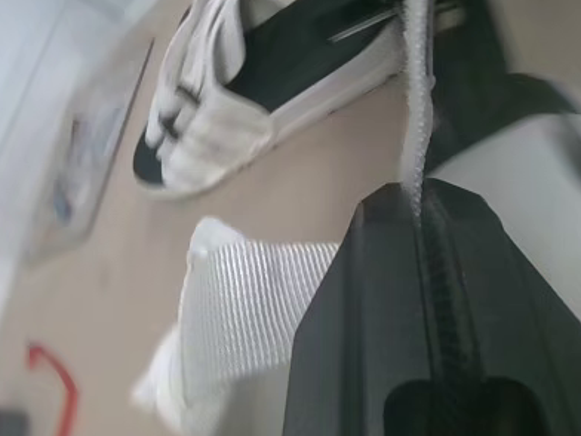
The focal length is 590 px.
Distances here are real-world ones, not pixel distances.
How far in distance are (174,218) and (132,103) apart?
0.218 meters

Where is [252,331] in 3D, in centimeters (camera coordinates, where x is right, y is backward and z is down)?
(-0.6, -9.8, 1.8)

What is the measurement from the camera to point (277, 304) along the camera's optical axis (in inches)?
3.91

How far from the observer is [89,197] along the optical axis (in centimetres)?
54.8

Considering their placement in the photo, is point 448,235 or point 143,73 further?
point 143,73

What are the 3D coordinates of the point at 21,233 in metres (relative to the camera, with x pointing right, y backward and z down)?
(-0.285, -0.666, 0.015)

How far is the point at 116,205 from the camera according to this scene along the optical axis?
0.558 m

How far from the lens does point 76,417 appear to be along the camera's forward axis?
0.432 m

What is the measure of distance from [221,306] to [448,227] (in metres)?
0.044

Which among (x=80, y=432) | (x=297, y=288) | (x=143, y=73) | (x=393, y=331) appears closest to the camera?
(x=393, y=331)

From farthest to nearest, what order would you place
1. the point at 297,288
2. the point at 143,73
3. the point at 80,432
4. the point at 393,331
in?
the point at 143,73 > the point at 80,432 > the point at 297,288 > the point at 393,331

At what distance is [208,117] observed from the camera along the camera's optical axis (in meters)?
0.342

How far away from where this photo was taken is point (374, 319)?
64 millimetres

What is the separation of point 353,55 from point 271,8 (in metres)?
0.099

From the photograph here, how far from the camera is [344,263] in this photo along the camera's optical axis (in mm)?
74

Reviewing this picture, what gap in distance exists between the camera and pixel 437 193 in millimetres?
82

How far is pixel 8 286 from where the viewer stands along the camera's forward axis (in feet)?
2.094

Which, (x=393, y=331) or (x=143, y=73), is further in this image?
(x=143, y=73)

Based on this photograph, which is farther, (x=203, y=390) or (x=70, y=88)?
(x=70, y=88)

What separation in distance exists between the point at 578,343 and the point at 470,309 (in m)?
0.012

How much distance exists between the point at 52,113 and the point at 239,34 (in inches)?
18.25

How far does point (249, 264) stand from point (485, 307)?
5.0 cm

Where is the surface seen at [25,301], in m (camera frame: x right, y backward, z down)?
(-0.263, -0.631, 0.083)
